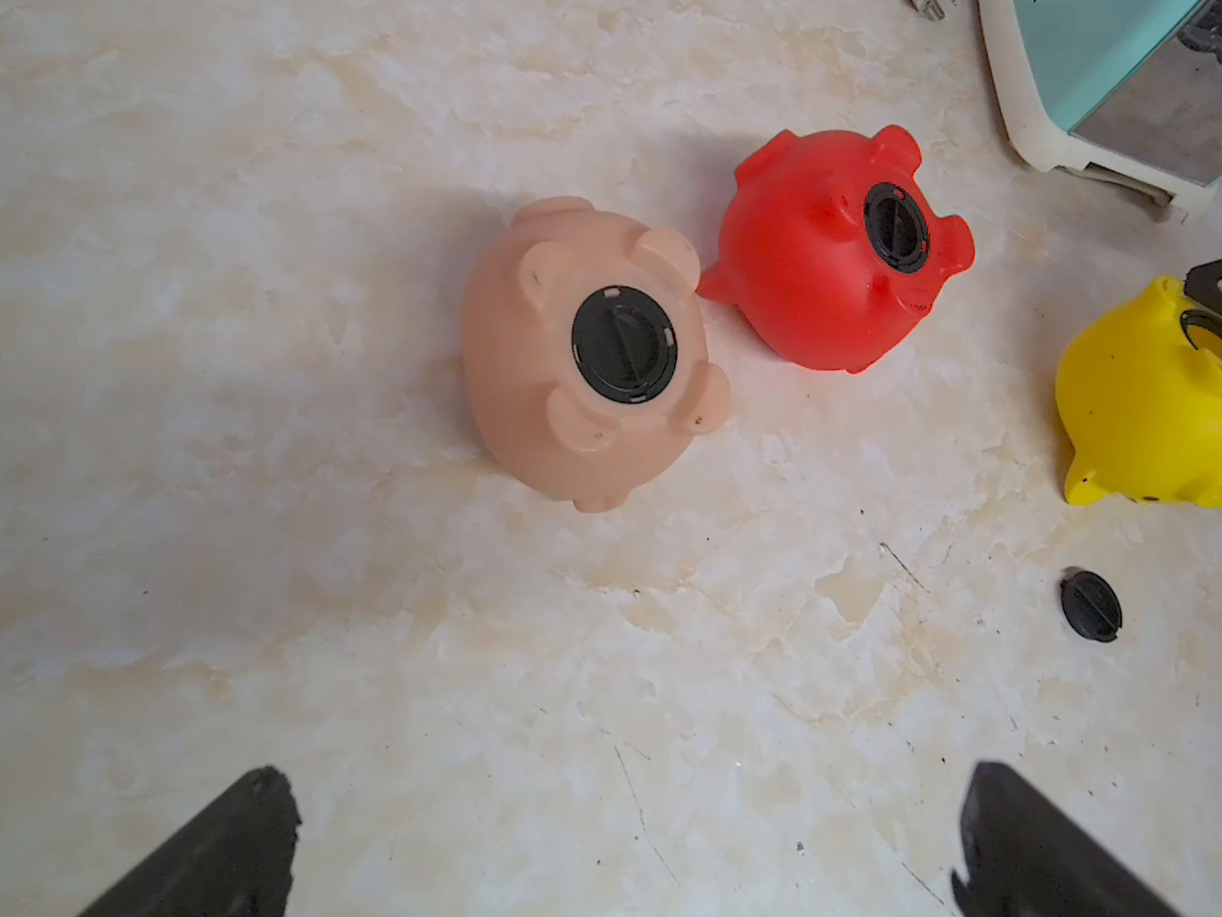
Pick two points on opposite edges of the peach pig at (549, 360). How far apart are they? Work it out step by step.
Real size: about 9.6 cm
Edge pixels: (466, 381), (702, 323)
Apparent size = sqrt((702 - 466)^2 + (381 - 323)^2) = 243 px
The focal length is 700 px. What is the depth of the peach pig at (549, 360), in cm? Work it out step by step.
Distance = focal length * real size / apparent size = 700 * 9.6 / 243 = 27.7 cm
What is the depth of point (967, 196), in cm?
51.2
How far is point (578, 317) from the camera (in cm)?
25.9
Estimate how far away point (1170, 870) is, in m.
0.358
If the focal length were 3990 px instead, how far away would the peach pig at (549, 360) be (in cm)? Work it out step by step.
Distance = focal length * real size / apparent size = 3990 * 9.6 / 243 = 157.6 cm
